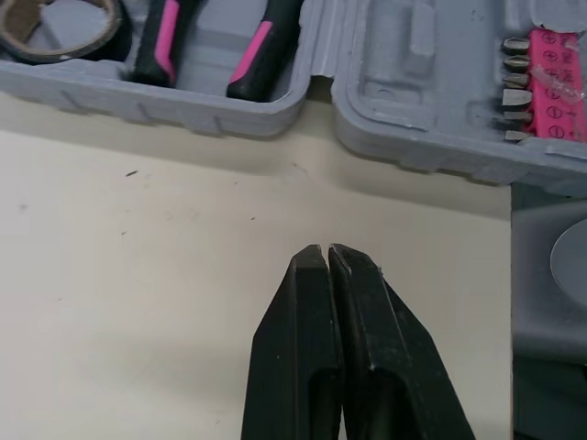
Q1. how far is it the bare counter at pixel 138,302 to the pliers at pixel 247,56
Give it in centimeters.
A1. 8.9 centimetres.

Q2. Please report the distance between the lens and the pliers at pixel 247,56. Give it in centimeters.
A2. 12.0 centimetres.

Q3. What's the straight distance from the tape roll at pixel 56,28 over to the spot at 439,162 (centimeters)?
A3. 14.5 centimetres.

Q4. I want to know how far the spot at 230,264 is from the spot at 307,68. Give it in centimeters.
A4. 7.0 centimetres.

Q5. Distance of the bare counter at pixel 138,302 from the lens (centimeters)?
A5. 11.7 centimetres.

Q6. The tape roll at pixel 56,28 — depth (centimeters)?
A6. 12.9 centimetres.

